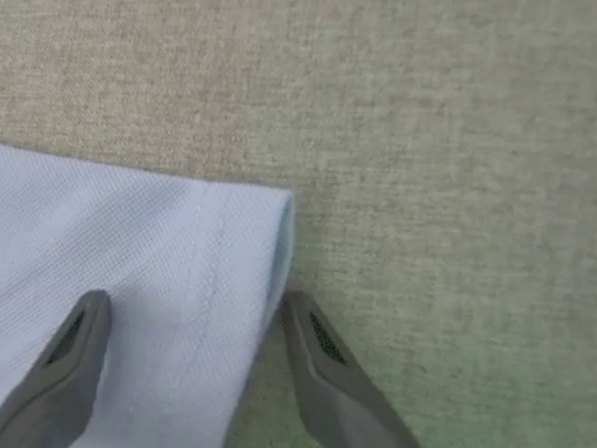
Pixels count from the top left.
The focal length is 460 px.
- If I'm looking through this camera, how far away is the point at <174, 325>?
A: 19.5 cm B: 9.6 cm C: 81.0 cm D: 39.7 cm
- B
- Please compute the straight-line distance between the point at <174, 325> and the point at <55, 100>.
A: 3.3 cm B: 1.6 cm C: 14.6 cm D: 6.9 cm
- D
- Guess how far the point at <416, 258> is from the lens.
A: 5.6 cm B: 10.3 cm
- B
- Along the viewing direction, how far away is the point at <241, 198>?
A: 10.1 cm B: 6.6 cm C: 15.5 cm
- A
- What's the distance to the point at <48, 202> from the camera position?
A: 10.3 cm B: 5.7 cm
- A
- How far is the point at <401, 66> from the point at <188, 65>?
A: 3.0 cm B: 1.7 cm C: 1.0 cm D: 5.0 cm
- D
